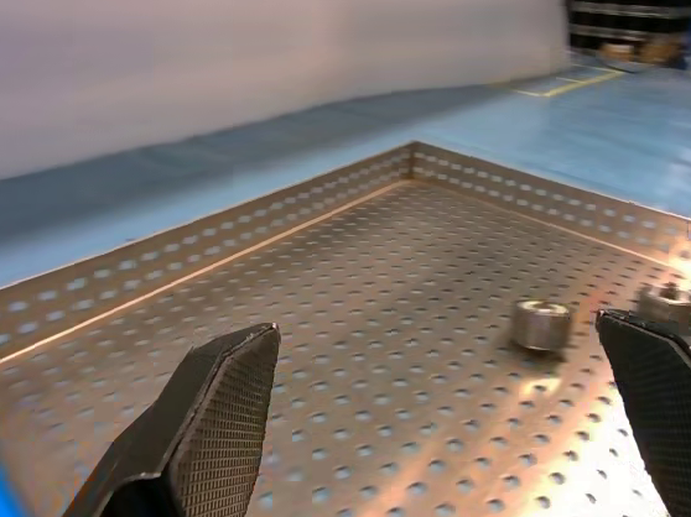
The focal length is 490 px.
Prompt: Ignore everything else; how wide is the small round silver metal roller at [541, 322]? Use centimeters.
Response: 3.3

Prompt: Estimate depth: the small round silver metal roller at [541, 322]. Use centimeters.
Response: 27.4

